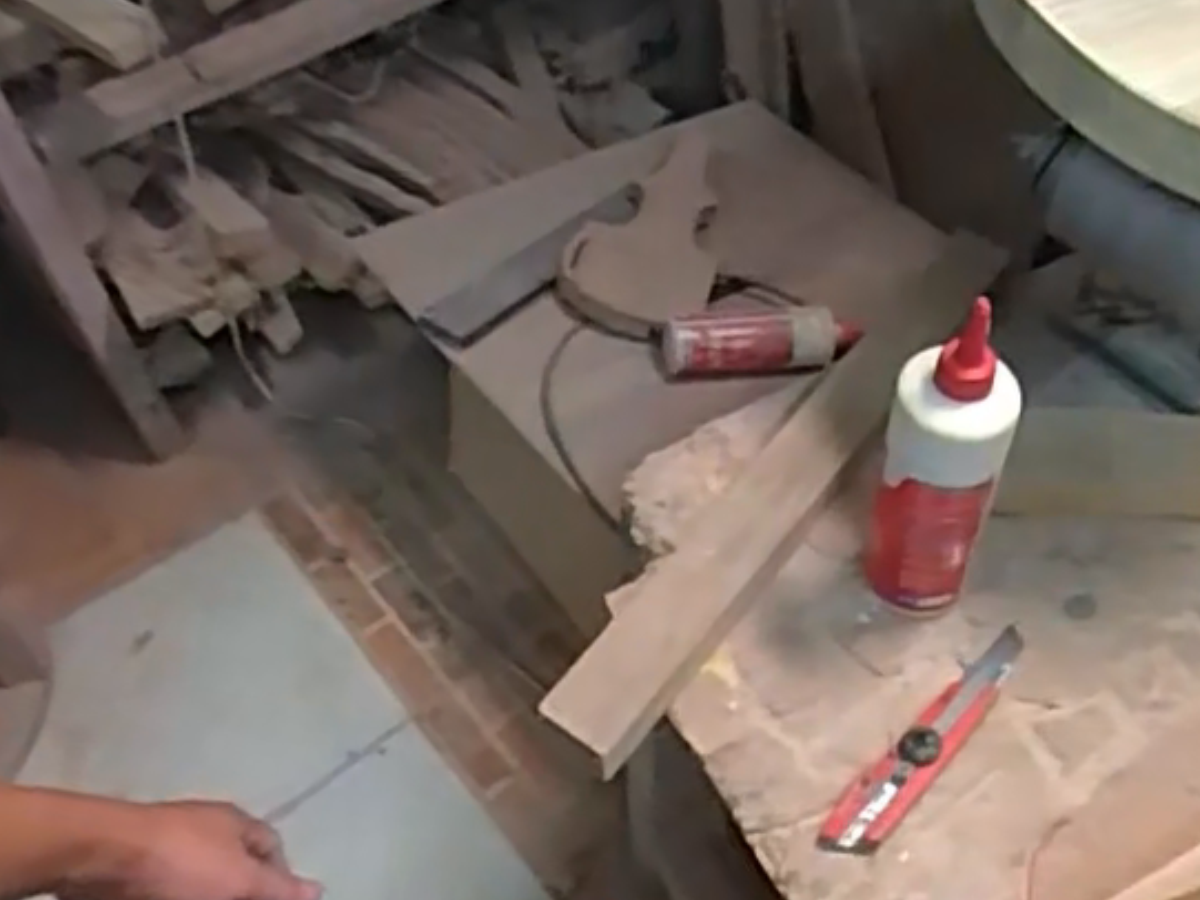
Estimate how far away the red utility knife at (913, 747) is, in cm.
75.1
